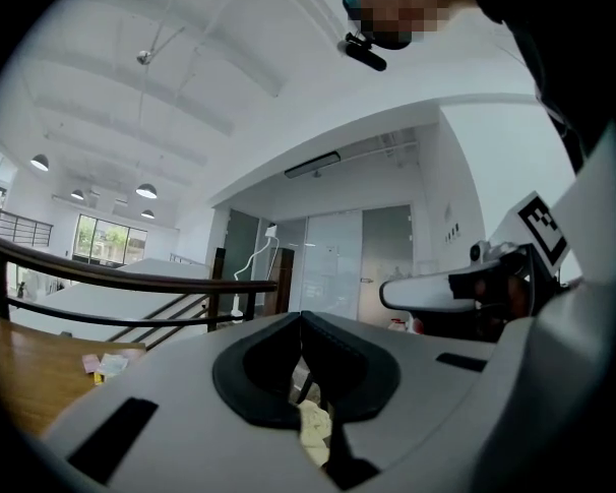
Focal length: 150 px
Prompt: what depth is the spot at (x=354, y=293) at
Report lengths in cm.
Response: 263.7 cm.

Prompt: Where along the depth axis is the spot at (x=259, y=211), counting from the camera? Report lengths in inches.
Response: 148.8 in.

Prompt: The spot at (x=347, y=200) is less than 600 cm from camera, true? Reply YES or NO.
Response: YES.

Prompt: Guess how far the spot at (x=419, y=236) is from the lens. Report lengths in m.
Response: 2.123 m.

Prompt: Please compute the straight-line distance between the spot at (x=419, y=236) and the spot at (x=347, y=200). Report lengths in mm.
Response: 1481 mm.

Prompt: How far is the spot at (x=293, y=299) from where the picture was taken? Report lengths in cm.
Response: 339.3 cm.

